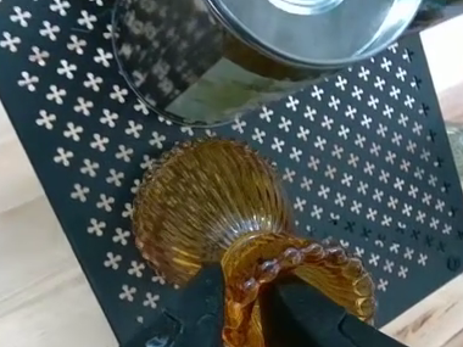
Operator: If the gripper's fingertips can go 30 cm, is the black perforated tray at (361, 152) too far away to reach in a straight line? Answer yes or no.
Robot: No.
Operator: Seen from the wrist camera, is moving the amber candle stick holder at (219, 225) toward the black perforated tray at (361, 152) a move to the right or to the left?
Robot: Right.
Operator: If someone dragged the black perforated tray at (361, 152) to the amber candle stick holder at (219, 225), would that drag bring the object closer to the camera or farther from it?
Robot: Closer.
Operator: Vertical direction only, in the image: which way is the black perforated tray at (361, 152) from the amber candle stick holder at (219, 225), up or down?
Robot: Up.
